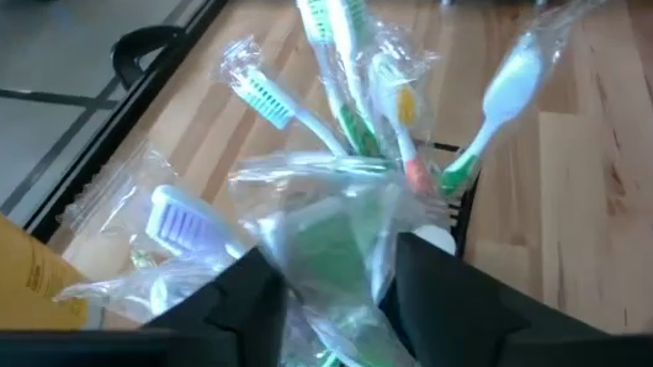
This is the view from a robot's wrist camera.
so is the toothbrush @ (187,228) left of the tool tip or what yes
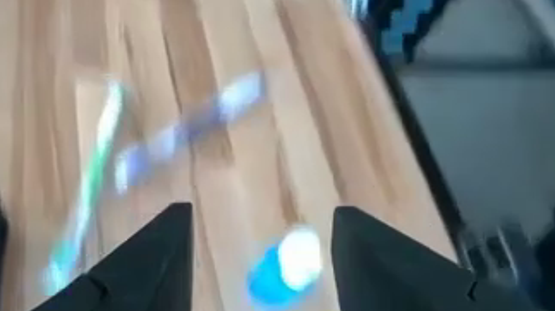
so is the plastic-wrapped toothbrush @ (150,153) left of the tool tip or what yes
